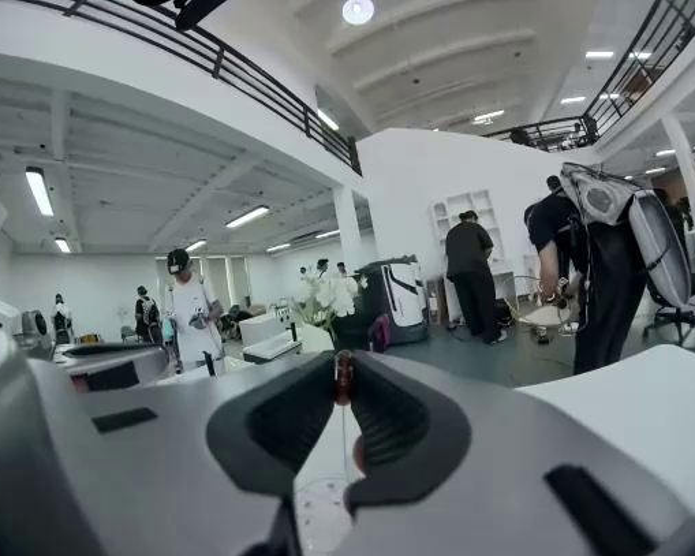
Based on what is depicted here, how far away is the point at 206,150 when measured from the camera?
1.829 m

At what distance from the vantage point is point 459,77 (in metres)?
4.190

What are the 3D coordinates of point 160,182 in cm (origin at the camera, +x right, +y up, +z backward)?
(-264.2, 125.9, -207.9)

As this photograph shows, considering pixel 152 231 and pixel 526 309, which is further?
pixel 152 231

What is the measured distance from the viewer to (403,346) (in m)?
2.562

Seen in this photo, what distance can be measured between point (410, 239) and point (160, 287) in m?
7.182

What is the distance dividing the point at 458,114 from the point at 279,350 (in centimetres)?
925.7

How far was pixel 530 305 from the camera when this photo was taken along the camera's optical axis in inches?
104.89

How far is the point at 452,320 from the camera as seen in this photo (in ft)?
9.504

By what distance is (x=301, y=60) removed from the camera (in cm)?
265.1

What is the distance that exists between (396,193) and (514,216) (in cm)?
210.3

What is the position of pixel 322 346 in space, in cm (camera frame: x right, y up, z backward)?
(-5.0, -14.2, -42.1)

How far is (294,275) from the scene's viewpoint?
24.881 ft

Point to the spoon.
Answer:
(343, 376)

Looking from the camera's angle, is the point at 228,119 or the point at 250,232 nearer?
the point at 228,119

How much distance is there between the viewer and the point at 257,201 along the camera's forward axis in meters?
3.535

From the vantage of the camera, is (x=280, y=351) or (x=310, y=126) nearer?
(x=280, y=351)

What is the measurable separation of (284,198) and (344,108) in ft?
10.132
